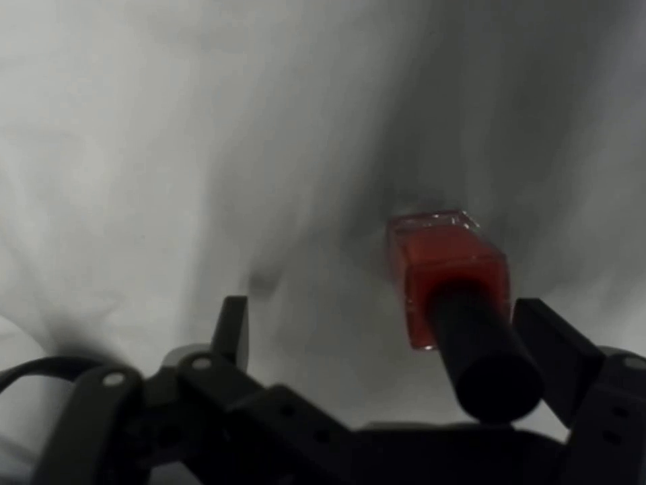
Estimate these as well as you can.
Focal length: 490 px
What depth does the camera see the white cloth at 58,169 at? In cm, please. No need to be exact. around 17 centimetres
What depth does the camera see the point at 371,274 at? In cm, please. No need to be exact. around 18 centimetres
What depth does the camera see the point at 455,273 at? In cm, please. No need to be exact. around 13 centimetres
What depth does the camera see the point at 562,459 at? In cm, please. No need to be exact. around 8 centimetres
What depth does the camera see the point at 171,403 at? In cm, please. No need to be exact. around 11 centimetres
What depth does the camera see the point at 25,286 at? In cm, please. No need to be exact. around 18 centimetres
